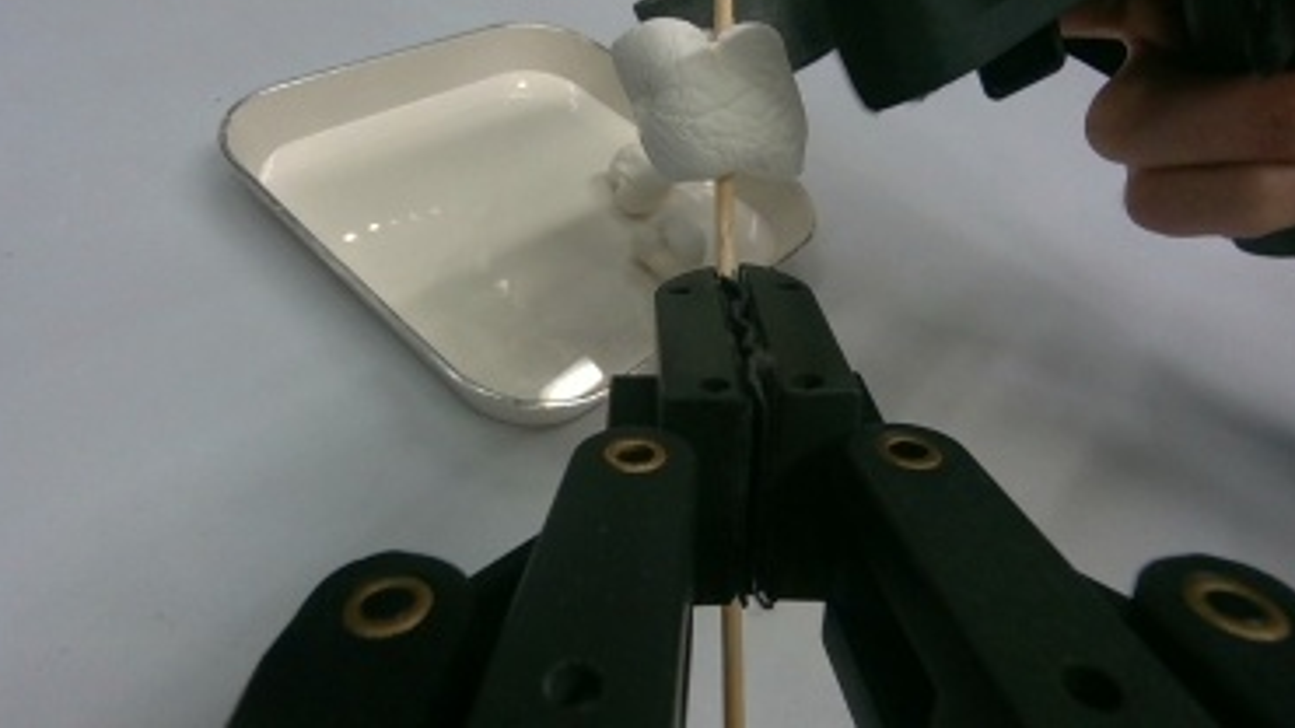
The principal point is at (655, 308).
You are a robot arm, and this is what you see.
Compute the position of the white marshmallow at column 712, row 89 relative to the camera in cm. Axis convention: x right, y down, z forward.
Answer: (1.0, -4.0, 13.7)
